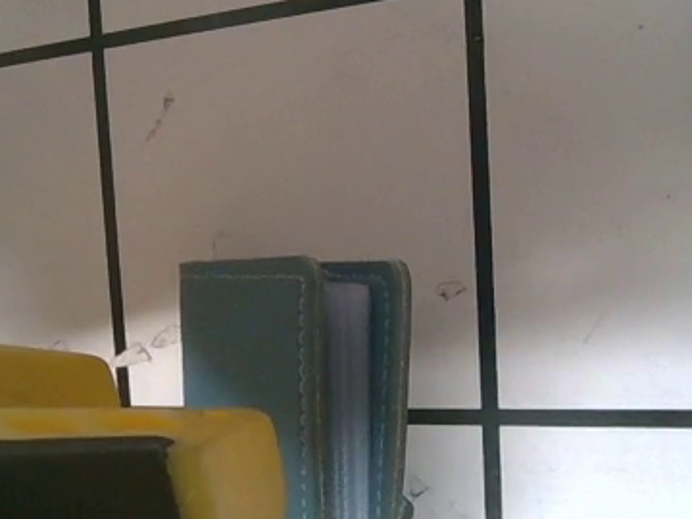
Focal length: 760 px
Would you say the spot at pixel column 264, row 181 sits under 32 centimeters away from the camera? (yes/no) yes
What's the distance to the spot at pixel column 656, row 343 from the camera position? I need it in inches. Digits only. 6.5
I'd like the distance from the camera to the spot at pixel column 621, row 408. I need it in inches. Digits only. 6.6
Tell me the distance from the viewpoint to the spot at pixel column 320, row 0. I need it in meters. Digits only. 0.188
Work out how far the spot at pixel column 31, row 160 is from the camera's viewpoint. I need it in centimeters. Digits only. 21.5
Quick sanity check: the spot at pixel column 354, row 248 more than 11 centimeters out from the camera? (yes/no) yes
